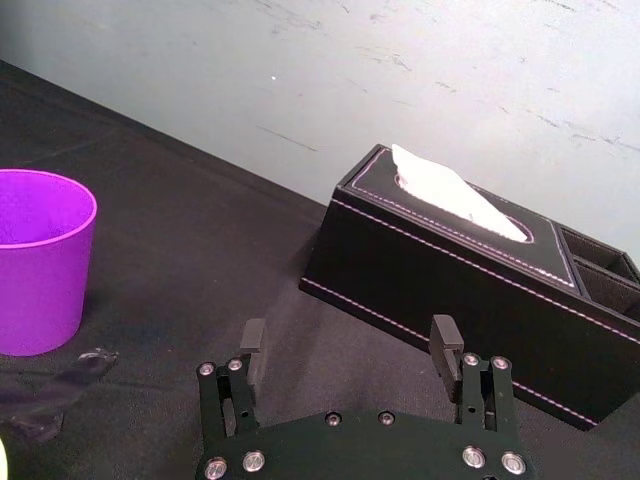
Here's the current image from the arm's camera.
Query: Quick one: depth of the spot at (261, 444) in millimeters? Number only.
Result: 116
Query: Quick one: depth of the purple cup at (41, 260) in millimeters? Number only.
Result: 166
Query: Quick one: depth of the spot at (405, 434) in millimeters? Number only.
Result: 117
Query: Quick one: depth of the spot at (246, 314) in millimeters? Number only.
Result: 276
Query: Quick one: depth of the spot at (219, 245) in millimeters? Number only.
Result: 327
